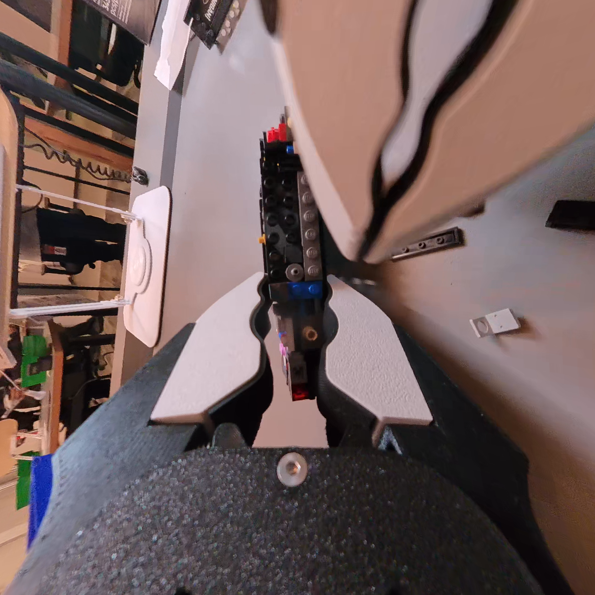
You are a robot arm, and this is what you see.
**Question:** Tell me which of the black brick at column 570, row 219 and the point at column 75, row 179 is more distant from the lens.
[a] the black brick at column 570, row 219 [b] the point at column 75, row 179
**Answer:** b

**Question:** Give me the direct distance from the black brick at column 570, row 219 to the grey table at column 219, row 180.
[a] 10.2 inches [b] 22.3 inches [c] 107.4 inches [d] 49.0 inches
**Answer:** a

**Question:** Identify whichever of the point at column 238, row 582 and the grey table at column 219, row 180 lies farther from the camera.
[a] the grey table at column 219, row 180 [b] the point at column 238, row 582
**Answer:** a

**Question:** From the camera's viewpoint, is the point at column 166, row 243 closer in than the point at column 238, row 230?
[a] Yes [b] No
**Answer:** b

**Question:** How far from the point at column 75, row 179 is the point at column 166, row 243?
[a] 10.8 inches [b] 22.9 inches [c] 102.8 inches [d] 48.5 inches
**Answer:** c

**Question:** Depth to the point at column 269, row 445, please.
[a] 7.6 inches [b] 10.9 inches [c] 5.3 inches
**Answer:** a

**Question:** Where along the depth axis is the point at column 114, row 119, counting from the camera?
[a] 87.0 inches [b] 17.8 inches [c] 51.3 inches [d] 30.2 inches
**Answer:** b

